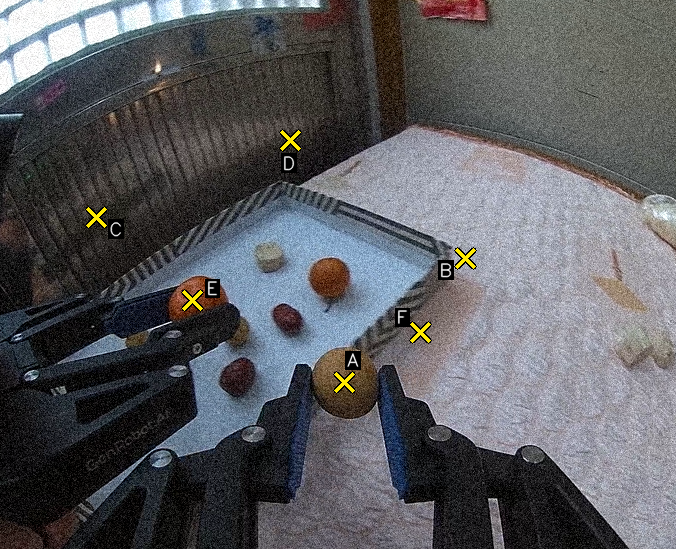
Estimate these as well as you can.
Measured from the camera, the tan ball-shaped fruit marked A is 0.108 meters away.
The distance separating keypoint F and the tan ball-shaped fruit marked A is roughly 0.124 meters.
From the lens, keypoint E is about 0.145 meters away.
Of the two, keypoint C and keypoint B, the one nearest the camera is keypoint B.
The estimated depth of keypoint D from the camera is 0.564 meters.
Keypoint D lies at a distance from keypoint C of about 0.382 meters.
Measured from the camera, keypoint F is 0.217 meters away.
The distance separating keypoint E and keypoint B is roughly 0.234 meters.
